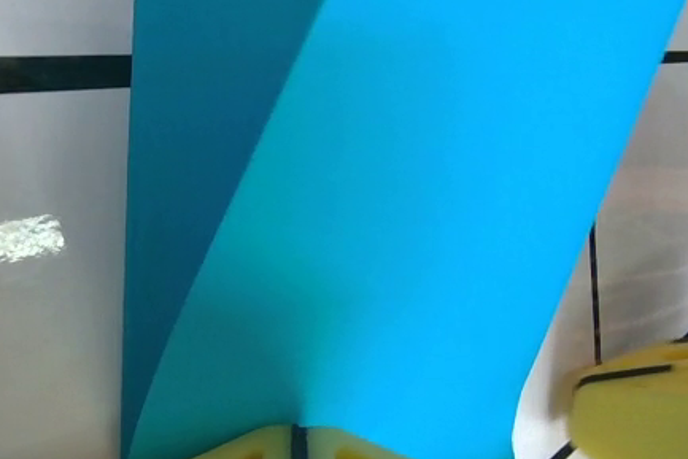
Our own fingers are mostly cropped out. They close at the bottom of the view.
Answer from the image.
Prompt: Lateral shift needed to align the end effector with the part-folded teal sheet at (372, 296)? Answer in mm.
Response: Right 12 millimetres.

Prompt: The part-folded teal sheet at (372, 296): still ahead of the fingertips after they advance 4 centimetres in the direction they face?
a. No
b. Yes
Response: a

